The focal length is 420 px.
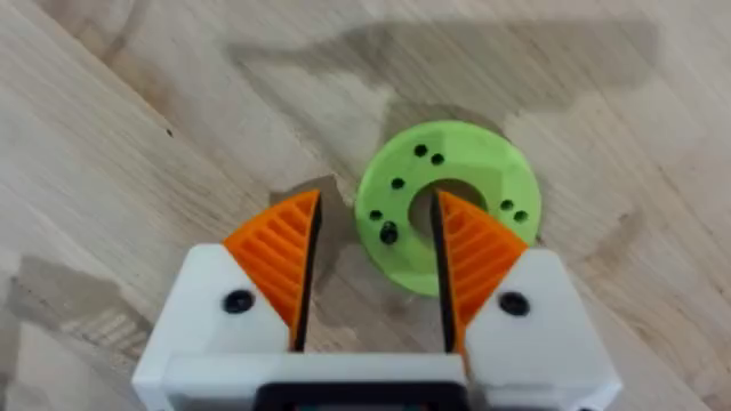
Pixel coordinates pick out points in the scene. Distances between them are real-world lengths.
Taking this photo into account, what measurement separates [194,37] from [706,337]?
318 mm

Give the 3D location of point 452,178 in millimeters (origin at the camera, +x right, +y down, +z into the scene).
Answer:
(42, -11, 214)

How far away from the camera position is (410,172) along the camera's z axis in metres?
0.211

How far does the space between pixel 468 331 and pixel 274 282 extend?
60 millimetres

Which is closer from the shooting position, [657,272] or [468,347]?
[468,347]

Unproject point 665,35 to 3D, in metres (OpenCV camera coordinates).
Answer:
(0.142, -0.079, 0.200)

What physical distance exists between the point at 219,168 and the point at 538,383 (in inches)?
7.17

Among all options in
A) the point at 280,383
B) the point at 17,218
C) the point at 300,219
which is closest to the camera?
the point at 280,383

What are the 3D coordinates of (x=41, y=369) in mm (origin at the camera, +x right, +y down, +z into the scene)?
(-201, 104, 255)

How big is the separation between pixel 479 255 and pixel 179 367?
0.094 metres

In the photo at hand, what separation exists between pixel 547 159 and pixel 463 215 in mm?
80

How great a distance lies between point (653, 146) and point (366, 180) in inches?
5.78

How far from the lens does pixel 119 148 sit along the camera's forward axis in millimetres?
222

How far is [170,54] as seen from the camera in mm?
210

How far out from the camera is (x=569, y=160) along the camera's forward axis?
8.44 inches

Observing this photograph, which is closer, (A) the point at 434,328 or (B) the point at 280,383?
(B) the point at 280,383

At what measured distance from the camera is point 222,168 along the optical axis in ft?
0.728

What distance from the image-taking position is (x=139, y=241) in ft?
0.764

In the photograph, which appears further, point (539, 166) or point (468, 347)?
point (539, 166)

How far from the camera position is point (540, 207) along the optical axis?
21.5 centimetres

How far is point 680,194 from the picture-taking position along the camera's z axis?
0.216 metres

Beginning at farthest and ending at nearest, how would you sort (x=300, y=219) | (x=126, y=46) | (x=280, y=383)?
(x=126, y=46) → (x=300, y=219) → (x=280, y=383)

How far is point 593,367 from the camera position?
10.0 cm
